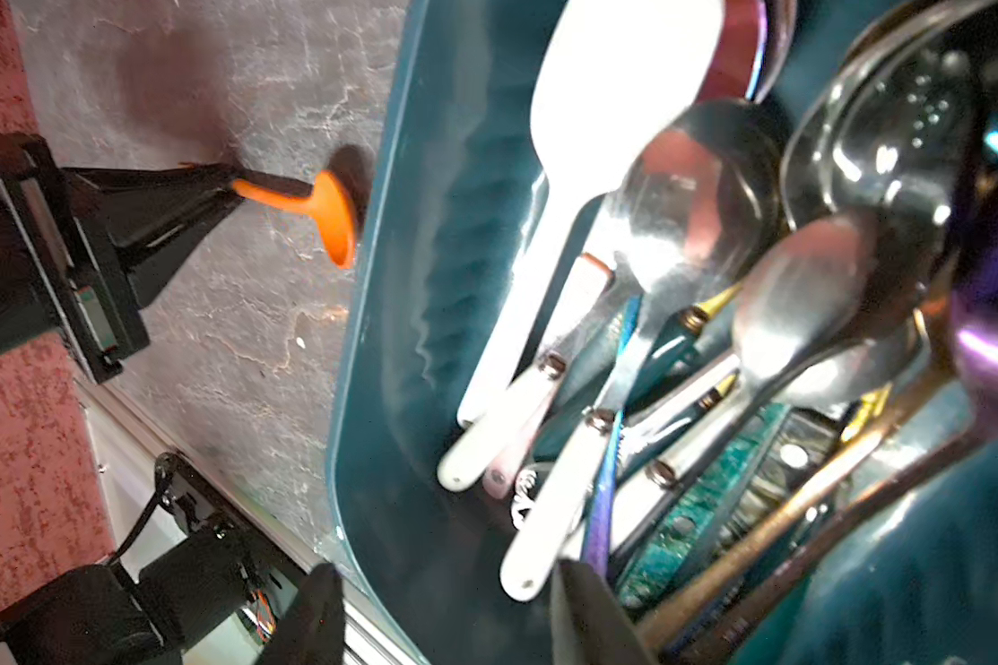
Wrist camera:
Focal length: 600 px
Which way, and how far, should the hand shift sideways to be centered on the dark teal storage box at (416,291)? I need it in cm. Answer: 1 cm to the left
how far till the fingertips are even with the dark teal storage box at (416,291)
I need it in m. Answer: 0.10 m
